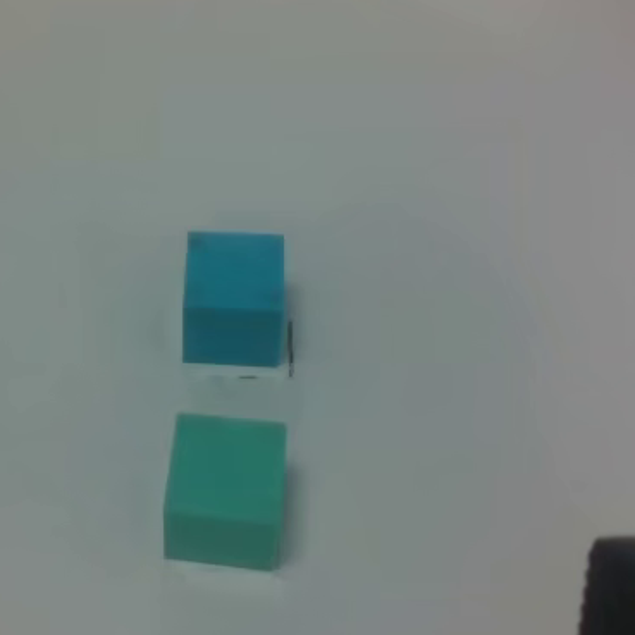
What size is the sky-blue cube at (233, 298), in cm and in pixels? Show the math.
True size: about 5.4 cm
Edge pixels: (232, 363), (236, 233)
Size in pixels = sqrt((236 - 232)^2 + (363 - 233)^2) = 130 px
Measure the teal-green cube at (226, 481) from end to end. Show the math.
True size: about 5.3 cm
Edge pixels: (219, 564), (233, 418)
Size in pixels = sqrt((233 - 219)^2 + (564 - 418)^2) = 147 px
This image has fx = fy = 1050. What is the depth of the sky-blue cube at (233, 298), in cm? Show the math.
Distance from the camera = focal length * true size / size in pixels = 1050 * 5.4 / 130 = 43.6 cm
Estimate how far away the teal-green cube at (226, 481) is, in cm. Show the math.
Distance from the camera = focal length * true size / size in pixels = 1050 * 5.3 / 147 = 37.9 cm
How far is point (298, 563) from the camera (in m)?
0.385
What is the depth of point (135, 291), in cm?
46.7
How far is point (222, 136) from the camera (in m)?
0.529
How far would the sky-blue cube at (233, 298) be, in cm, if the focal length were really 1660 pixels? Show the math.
Distance from the camera = focal length * true size / size in pixels = 1660 * 5.4 / 130 = 69.0 cm
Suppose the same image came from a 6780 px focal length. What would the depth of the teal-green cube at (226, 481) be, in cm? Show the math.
Distance from the camera = focal length * true size / size in pixels = 6780 * 5.3 / 147 = 244.4 cm
